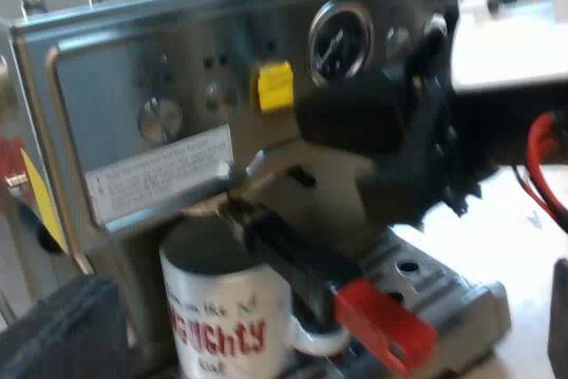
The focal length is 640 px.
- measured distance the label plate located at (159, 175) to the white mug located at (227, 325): 14.3 cm
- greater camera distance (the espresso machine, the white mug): the white mug
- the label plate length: 6.9 cm
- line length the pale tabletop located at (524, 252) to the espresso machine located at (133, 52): 48.9 cm
